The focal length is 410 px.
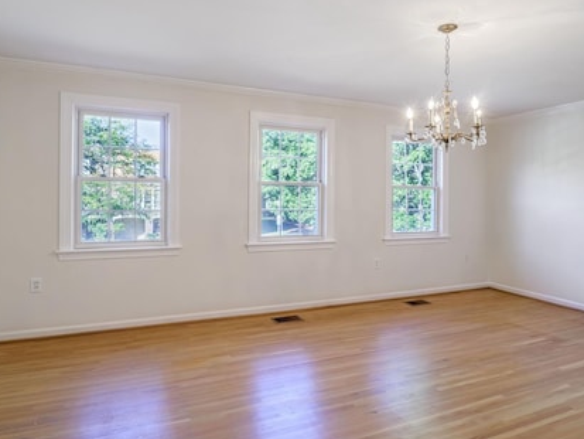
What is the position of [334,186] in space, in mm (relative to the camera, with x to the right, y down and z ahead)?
(532, -420, 5061)

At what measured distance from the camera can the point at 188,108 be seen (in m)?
4.33

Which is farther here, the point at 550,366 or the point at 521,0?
the point at 550,366

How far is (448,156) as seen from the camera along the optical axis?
19.0 ft

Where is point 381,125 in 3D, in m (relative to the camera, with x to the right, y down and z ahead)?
(1.18, -1.24, 5.31)

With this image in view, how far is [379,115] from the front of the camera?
5.29 metres

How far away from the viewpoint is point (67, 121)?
390cm

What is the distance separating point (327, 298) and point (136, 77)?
327cm

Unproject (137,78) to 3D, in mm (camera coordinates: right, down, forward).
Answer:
(-1546, -1424, 4121)

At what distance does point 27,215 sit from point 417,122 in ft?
15.0

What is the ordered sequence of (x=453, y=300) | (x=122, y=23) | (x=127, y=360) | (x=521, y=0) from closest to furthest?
1. (x=521, y=0)
2. (x=122, y=23)
3. (x=127, y=360)
4. (x=453, y=300)

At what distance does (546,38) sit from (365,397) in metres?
2.91

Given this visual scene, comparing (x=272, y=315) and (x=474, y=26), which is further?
(x=272, y=315)

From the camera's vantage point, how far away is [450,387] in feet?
9.62

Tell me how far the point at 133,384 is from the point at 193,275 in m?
1.53

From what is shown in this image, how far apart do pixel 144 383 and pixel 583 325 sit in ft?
14.3

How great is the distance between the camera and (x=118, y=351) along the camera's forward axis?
3.64 meters

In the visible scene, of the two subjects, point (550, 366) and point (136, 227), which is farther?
point (136, 227)

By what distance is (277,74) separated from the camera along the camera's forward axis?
400 centimetres

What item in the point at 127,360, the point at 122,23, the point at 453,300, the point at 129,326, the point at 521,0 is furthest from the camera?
the point at 453,300

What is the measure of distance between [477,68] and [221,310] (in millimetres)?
3553

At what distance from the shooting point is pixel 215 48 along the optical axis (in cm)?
333

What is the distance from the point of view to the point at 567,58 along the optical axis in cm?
335
